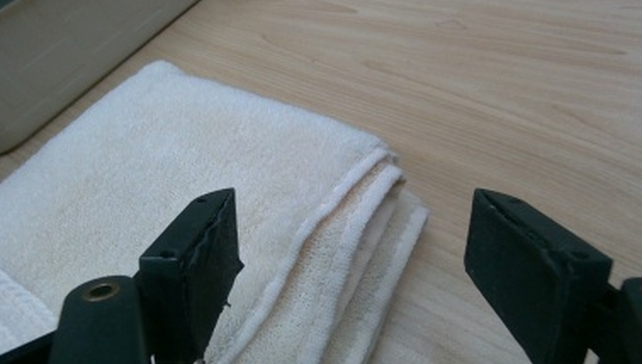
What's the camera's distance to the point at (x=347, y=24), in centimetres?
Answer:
27.6
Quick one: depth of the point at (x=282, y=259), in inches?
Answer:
5.0
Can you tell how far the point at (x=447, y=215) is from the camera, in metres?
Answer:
0.173
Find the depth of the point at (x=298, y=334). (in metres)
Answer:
0.120
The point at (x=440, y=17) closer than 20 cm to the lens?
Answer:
No
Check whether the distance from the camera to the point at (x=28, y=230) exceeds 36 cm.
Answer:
No
